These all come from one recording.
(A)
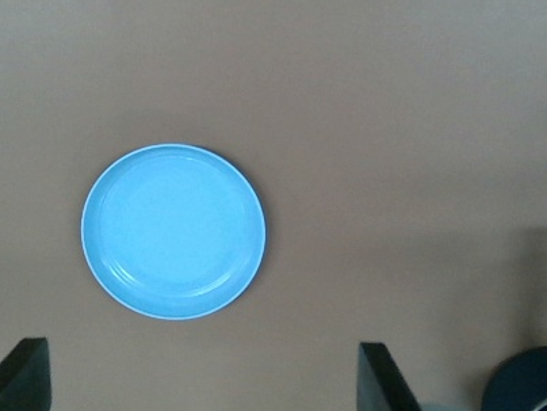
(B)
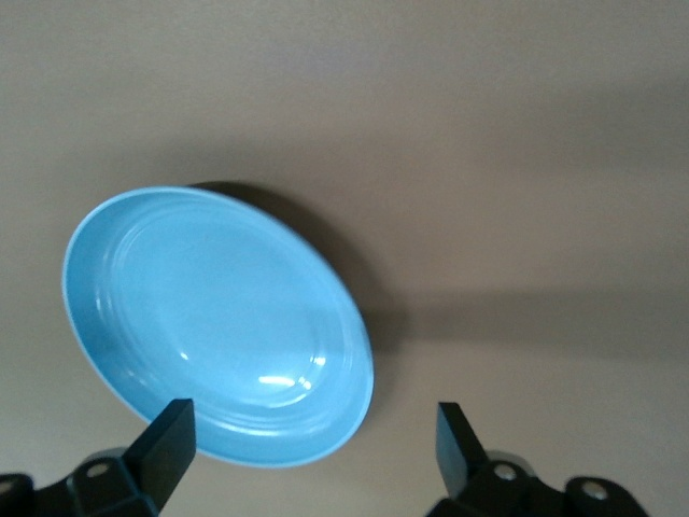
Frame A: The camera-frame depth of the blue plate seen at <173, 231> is 57.8 centimetres.
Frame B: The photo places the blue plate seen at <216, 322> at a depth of 26.1 centimetres.
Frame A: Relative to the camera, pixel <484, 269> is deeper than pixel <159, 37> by 8.1 centimetres.
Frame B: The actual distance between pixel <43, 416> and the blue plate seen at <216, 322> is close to 25.8 centimetres.
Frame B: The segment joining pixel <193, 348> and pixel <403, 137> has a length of 19.3 centimetres.
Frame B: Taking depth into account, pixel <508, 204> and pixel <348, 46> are 10.0 centimetres apart.
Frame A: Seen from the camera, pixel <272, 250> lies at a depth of 59.6 centimetres.
